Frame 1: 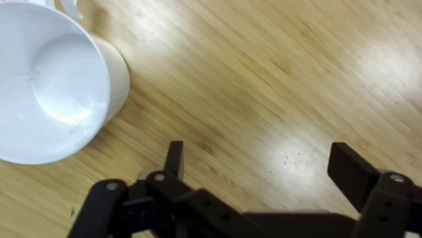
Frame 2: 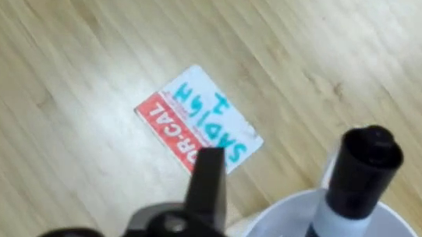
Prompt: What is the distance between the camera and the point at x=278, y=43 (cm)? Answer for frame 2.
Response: The z-distance from the camera to the point at x=278, y=43 is 27.9 cm.

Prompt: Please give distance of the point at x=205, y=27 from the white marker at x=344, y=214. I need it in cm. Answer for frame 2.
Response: Measured point to point, the point at x=205, y=27 and the white marker at x=344, y=214 are 14.0 cm apart.

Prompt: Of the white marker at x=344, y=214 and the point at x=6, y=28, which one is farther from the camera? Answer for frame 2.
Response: Depth comparison of the point at x=6, y=28 and the white marker at x=344, y=214: the farther is the point at x=6, y=28.

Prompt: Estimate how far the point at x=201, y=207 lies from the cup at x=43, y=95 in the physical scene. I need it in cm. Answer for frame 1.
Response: The straight-line distance between the cup at x=43, y=95 and the point at x=201, y=207 is 15.9 cm.

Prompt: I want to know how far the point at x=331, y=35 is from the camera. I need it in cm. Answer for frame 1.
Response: The camera sees the point at x=331, y=35 at a depth of 21.5 cm.

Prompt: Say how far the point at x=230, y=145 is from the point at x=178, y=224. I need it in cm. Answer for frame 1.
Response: The distance separating the point at x=230, y=145 and the point at x=178, y=224 is roughly 13.0 cm.

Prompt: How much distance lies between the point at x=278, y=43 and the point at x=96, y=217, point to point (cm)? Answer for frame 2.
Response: In the real scene, the point at x=278, y=43 and the point at x=96, y=217 are separated by 11.6 cm, point to point.

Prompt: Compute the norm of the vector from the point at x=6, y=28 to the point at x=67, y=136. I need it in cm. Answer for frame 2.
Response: The real-world distance between the point at x=6, y=28 and the point at x=67, y=136 is approximately 5.6 cm.

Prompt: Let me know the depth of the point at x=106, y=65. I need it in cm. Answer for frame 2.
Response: The point at x=106, y=65 appears at a camera distance of 26.5 cm.

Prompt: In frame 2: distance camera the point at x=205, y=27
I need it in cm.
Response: The point at x=205, y=27 is at a depth of 27.5 cm.

